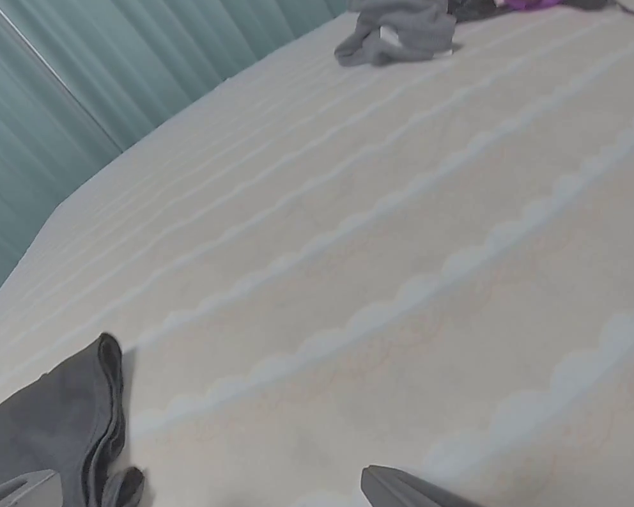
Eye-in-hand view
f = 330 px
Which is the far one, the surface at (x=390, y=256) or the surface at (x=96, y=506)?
The surface at (x=390, y=256)
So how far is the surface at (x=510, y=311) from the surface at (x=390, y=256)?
7.1 centimeters
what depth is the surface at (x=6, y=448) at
14.0 centimeters
